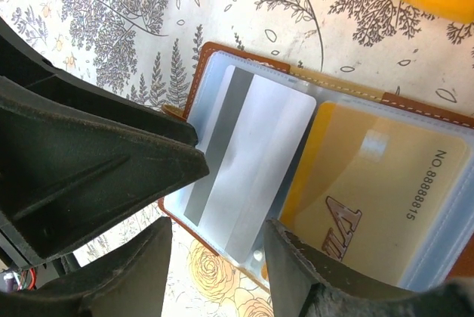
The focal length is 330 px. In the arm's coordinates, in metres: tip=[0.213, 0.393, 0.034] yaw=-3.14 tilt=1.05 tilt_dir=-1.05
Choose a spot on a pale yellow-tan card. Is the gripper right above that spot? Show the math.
Pale yellow-tan card: pixel (381, 166)
Where the gripper would land: (240, 221)
Error right in the picture ≈ 0.065 m
Error up in the picture ≈ 0.025 m
Picture right, in the arm's axes = (cos(yaw), sin(yaw)) = (cos(-3.14), sin(-3.14)) = (-1.000, -0.002)
Picture up, in the arm's axes = (-sin(yaw), cos(yaw)) = (0.002, -1.000)
Move = error right * picture right + error up * picture up = 0.065 * (-1.000, -0.002) + 0.025 * (0.002, -1.000) = (-0.065, -0.025) m
New position = tip + move = (0.213, 0.393) + (-0.065, -0.025) = (0.148, 0.368) m
Length of the move = sqrt((-0.065)^2 + (-0.025)^2) = 0.070 m
Lined up (within 0.02 m)? 0.070 >= 0.02, so no
